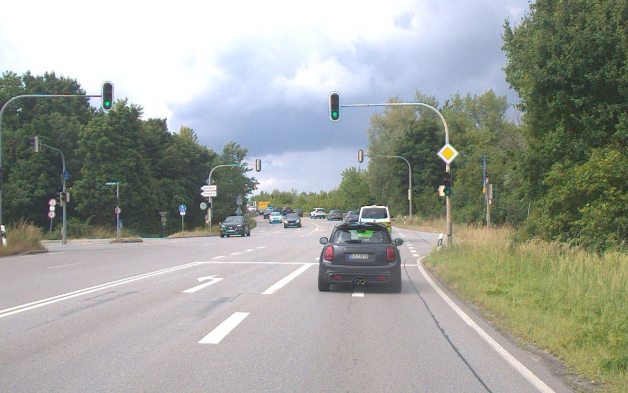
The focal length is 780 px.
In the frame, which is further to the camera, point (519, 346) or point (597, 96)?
point (597, 96)

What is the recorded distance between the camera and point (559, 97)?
2525 cm

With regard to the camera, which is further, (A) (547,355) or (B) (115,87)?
(B) (115,87)

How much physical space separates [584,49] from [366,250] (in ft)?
42.6

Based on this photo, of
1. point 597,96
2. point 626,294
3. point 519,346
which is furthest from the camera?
point 597,96

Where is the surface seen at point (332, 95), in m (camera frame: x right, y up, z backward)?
(0.68, 3.61, -29.42)

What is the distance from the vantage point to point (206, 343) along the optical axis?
31.5 ft

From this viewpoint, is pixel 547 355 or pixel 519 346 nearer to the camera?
pixel 547 355

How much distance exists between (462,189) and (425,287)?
152 ft

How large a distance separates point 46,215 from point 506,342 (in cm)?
6732

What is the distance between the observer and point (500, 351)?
9.01 meters

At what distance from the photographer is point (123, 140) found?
69213 millimetres

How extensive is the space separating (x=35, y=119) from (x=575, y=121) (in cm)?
6346

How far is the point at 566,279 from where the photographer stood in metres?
14.4

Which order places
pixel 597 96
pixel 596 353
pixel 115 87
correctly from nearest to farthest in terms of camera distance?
pixel 596 353
pixel 597 96
pixel 115 87

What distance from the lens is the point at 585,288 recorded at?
45.7 ft

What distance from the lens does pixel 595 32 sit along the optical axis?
79.3ft

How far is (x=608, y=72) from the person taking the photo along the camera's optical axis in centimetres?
2414

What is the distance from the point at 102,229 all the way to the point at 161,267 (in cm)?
4695

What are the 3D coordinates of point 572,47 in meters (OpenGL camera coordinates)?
(8.21, 4.50, -24.66)

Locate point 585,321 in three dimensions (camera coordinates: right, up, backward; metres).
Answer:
(3.87, -1.69, -10.97)

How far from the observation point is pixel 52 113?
7915 cm

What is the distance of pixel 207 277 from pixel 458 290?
634 cm
